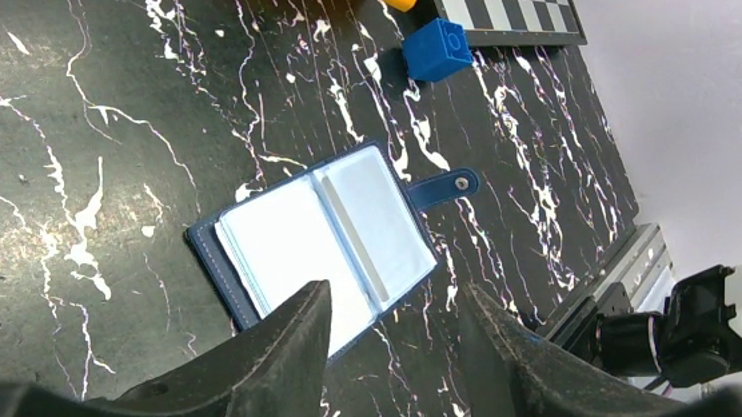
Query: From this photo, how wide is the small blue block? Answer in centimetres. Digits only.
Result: 4.9
